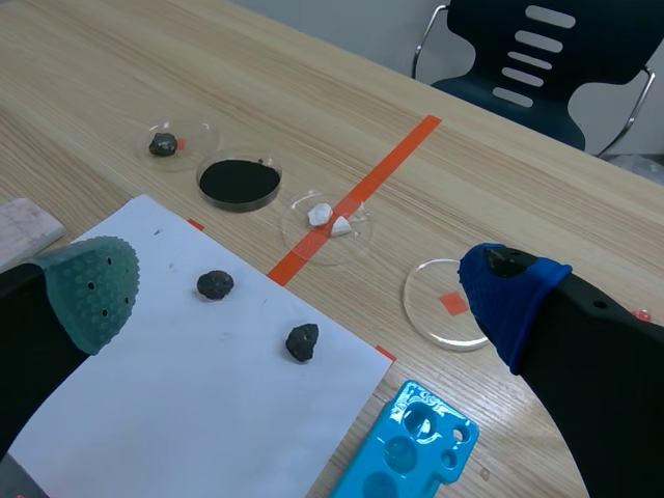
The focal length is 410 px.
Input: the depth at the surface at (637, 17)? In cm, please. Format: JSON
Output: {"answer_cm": 81.2}
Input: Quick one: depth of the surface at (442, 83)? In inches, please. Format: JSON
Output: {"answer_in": 43.7}
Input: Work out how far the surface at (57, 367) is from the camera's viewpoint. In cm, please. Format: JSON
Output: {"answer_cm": 8.6}
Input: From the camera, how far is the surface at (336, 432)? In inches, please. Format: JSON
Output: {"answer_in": 11.5}
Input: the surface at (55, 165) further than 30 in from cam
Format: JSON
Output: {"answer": false}
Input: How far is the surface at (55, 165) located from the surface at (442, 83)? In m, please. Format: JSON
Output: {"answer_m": 0.970}
